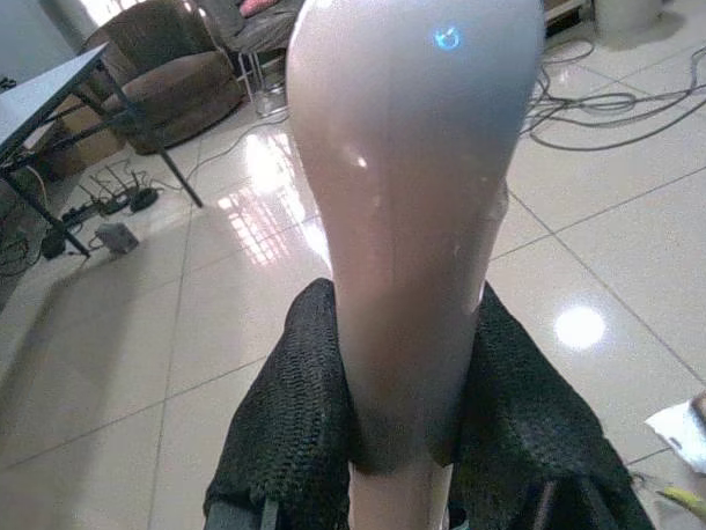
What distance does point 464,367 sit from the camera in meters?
0.065

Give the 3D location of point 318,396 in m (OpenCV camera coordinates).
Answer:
(-0.004, 0.017, 0.060)

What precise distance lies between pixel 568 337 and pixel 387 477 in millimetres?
888

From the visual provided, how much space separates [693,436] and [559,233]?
499 millimetres

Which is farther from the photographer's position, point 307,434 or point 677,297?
point 677,297

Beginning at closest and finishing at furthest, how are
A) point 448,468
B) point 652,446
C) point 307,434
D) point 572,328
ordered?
1. point 307,434
2. point 448,468
3. point 652,446
4. point 572,328

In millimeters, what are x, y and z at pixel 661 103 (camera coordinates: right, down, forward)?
(837, -438, 1280)

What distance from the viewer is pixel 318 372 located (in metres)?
0.062

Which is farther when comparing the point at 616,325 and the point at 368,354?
the point at 616,325

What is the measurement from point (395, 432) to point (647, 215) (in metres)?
1.136

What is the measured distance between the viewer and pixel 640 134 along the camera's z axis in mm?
1215

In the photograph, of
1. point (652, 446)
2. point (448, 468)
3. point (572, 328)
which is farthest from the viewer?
point (572, 328)

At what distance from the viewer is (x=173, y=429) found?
1.032 meters

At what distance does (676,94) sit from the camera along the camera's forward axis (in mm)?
1285

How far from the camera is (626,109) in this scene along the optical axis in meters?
1.318

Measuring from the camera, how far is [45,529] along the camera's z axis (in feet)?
3.160

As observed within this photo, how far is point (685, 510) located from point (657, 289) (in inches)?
15.79

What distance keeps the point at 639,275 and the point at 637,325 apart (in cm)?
12.1

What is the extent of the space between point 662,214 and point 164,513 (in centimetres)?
116.8

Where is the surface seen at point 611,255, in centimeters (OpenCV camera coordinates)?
(53.0, -1.9, 96.5)

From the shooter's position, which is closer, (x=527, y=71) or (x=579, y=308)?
(x=527, y=71)

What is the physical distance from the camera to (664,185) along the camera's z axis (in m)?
1.053

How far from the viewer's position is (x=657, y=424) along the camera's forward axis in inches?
27.92
